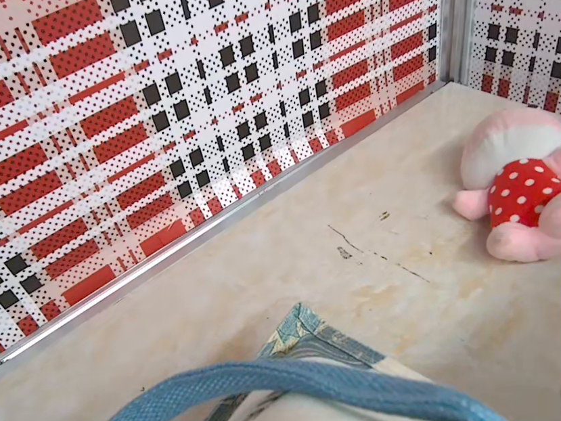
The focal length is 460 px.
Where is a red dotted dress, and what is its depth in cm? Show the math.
Position in the image: (524, 187)
Edges: (496, 176), (540, 212)
Size in the image = sqrt((540 - 496)^2 + (212 - 176)^2) = 57 px
Real size: about 5.6 cm
Depth = focal length * real size / size in the image = 460 * 5.6 / 57 = 45.2 cm
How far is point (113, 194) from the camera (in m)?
0.574
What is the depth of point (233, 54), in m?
0.579
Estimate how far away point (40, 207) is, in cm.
52.6
